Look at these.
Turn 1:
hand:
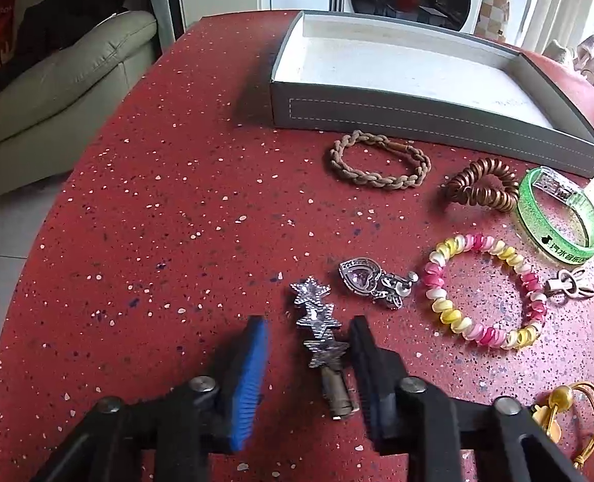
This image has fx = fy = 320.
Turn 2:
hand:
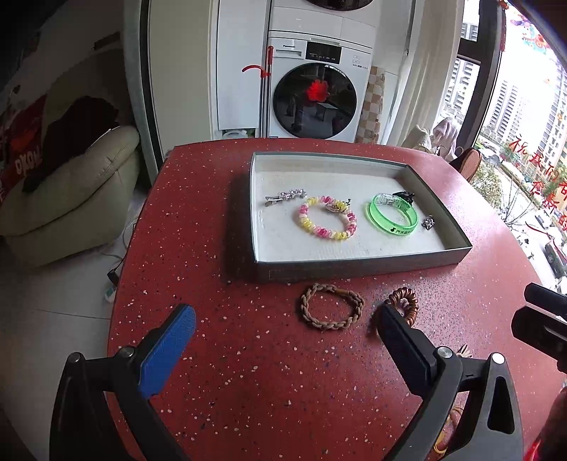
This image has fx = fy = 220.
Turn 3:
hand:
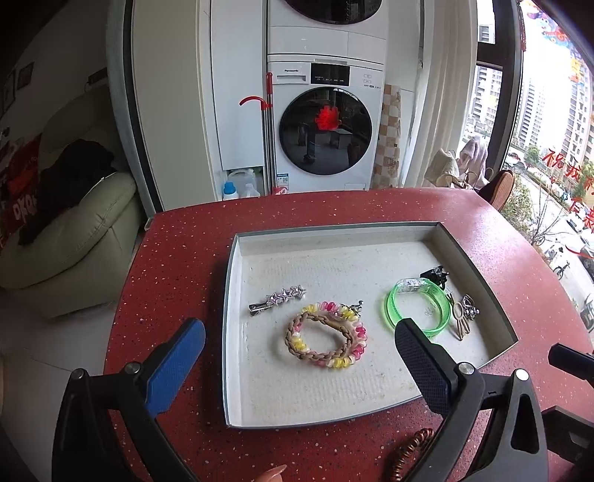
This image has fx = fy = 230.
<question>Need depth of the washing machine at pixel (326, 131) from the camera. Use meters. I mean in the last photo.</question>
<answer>~1.052 meters.</answer>
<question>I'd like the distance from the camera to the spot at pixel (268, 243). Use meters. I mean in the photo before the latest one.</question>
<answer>~0.243 meters.</answer>
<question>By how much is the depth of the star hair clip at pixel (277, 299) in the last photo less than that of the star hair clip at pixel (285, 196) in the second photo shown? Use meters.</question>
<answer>0.054 meters.</answer>
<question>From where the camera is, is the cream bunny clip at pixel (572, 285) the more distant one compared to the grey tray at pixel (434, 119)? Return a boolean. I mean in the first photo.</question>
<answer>False</answer>
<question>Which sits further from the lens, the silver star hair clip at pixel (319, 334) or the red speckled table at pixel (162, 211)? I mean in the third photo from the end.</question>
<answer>The red speckled table.</answer>
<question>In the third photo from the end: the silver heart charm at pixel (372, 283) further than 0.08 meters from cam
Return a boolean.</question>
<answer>True</answer>
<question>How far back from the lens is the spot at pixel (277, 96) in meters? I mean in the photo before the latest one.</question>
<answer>~1.005 meters.</answer>
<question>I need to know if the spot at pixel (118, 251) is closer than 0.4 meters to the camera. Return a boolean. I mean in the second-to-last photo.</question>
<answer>False</answer>
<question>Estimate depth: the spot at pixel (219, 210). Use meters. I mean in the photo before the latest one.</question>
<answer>~0.279 meters.</answer>
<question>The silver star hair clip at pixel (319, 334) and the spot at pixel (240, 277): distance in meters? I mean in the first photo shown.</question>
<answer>~0.046 meters.</answer>
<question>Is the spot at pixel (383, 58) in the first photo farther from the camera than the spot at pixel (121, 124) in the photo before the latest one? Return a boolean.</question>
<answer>False</answer>
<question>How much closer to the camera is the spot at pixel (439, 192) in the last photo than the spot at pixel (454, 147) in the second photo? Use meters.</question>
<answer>0.312 meters.</answer>
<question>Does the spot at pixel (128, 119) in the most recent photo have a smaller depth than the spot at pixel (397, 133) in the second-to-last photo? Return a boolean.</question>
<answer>True</answer>
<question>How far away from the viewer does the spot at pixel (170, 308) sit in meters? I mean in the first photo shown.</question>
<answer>~0.137 meters.</answer>
